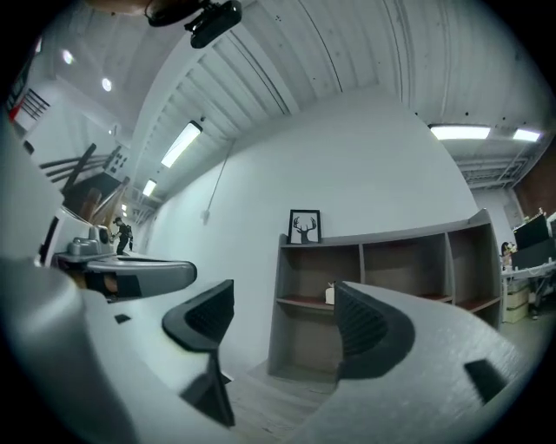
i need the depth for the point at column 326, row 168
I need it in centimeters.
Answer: 73.9
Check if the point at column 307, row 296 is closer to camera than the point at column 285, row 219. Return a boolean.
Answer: True
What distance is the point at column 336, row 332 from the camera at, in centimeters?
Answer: 39.8
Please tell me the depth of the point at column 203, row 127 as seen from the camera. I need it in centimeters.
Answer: 152.9
